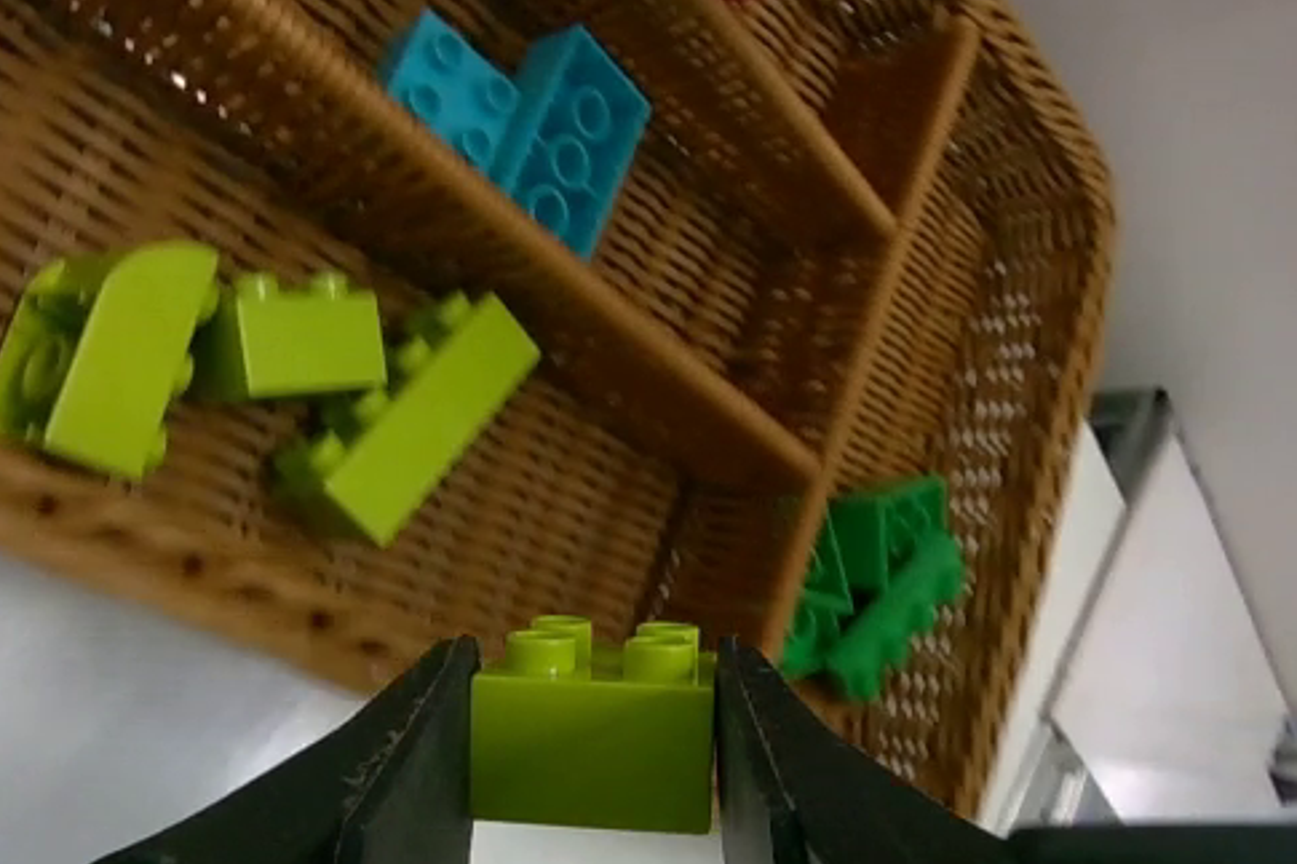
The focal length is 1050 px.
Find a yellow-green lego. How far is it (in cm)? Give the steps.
Position in the image: (89, 370)
Edge pixels: (61, 455), (131, 252)
Apparent span = sqrt((131 - 61)^2 + (455 - 252)^2) = 215 px
Real span: about 3.9 cm
Distance = focal length * real span / apparent span = 1050 * 3.9 / 215 = 19.0 cm
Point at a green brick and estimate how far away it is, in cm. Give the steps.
Position in the image: (274, 341)
Edge pixels: (281, 289), (291, 395)
Apparent span = sqrt((291 - 281)^2 + (395 - 289)^2) = 106 px
Real span: about 2.2 cm
Distance = focal length * real span / apparent span = 1050 * 2.2 / 106 = 21.8 cm
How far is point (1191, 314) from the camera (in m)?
0.521
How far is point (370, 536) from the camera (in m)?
0.228
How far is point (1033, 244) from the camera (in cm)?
42.8
